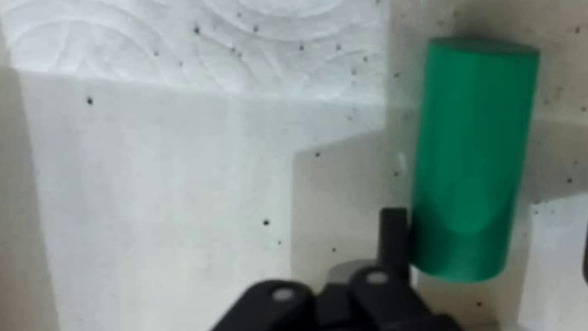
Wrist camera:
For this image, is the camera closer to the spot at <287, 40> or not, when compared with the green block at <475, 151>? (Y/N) N.
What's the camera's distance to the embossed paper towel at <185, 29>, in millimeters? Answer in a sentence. In this image, the depth of the embossed paper towel at <185, 29> is roughly 167 mm.
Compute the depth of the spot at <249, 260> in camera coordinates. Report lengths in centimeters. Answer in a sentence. The spot at <249, 260> has a depth from the camera of 18.8 cm.
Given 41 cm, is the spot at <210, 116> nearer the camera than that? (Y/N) Y.
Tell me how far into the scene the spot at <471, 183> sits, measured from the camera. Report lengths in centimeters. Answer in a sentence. The spot at <471, 183> lies at roughly 14.1 cm from the camera.
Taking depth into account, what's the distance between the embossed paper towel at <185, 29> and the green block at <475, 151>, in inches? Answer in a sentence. The real-world distance between the embossed paper towel at <185, 29> and the green block at <475, 151> is approximately 3.3 in.
